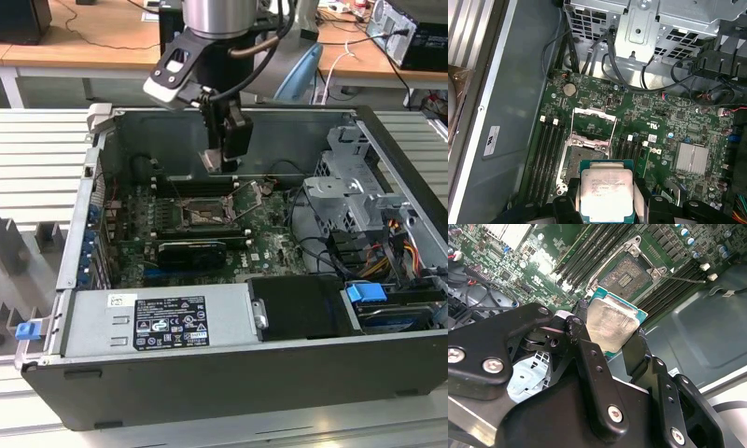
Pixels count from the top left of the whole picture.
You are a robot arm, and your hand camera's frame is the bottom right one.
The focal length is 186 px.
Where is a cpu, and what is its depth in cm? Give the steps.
Pixel: (614, 317)
Edge pixels: (587, 311), (630, 336)
Size in the image = √((630 − 587)² + (336 − 311)²) = 50 px
True size ≈ 4.0 cm
Depth = focal length × true size ÷ size in the image = 186 × 4.0 ÷ 50 = 14.9 cm
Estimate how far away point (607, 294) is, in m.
0.133
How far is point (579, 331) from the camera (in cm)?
10.3
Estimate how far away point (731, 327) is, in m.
0.205
